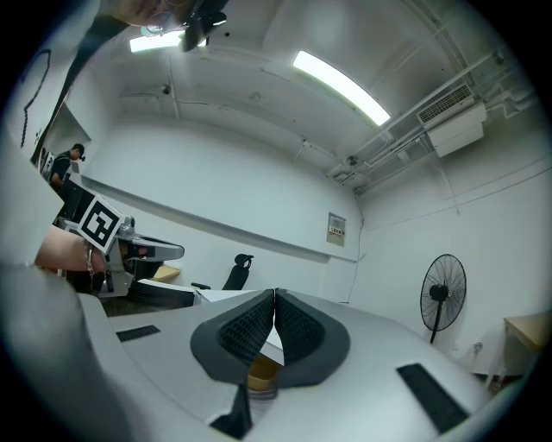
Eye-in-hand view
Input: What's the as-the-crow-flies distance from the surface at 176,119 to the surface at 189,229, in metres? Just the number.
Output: 2.07
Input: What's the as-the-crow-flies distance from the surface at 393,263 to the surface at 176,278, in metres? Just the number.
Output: 3.32
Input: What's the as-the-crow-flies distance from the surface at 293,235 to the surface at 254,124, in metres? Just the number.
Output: 1.94
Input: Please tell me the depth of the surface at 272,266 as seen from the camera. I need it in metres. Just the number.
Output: 1.91
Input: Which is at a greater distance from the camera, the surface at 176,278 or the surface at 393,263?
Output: surface at 393,263
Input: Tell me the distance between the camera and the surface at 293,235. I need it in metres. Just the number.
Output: 2.00
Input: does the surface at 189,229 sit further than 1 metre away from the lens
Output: yes
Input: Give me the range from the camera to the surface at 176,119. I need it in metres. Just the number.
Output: 1.65
